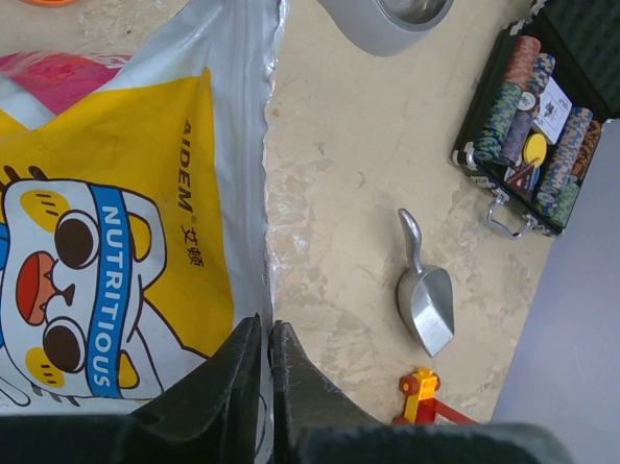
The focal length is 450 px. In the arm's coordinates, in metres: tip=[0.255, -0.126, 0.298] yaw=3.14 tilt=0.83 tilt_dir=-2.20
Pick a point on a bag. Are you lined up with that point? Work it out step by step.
Bag: at (100, 240)
Spot straight below the gripper: (234, 308)
Offset right in the image: about -0.035 m
Offset up in the image: about 0.020 m
Image right, in the arm's axes = (cos(yaw), sin(yaw)) = (cos(3.14), sin(3.14)) = (-1.000, 0.002)
Image up, in the arm's axes = (-sin(yaw), cos(yaw)) = (-0.002, -1.000)
Move = offset right * image right + offset up * image up = -0.035 * (-1.000, 0.002) + 0.020 * (-0.002, -1.000) = (0.035, -0.020) m
Target = tip + move = (0.255, -0.126) + (0.035, -0.020) = (0.290, -0.146) m
Distance to move = sqrt(0.035^2 + (-0.020)^2) = 0.040 m
Lined up (within 0.02 m)? 0.040 >= 0.02, so no
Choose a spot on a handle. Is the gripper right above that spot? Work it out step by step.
Handle: at (408, 223)
Spot straight below the gripper: (234, 308)
Offset right in the image: about 0.332 m
Offset up in the image: about -0.015 m, ignoring height (the point only appears above the landing spot because of the viewpoint)
Image right, in the arm's axes = (cos(yaw), sin(yaw)) = (cos(3.14), sin(3.14)) = (-1.000, 0.002)
Image up, in the arm's axes = (-sin(yaw), cos(yaw)) = (-0.002, -1.000)
Move = offset right * image right + offset up * image up = 0.332 * (-1.000, 0.002) + (-0.015) * (-0.002, -1.000) = (-0.332, 0.016) m
Target = tip + move = (0.255, -0.126) + (-0.332, 0.016) = (-0.077, -0.110) m
Distance to move = sqrt((-0.332)^2 + 0.016^2) = 0.332 m
Lined up (within 0.02 m)? 0.332 >= 0.02, so no
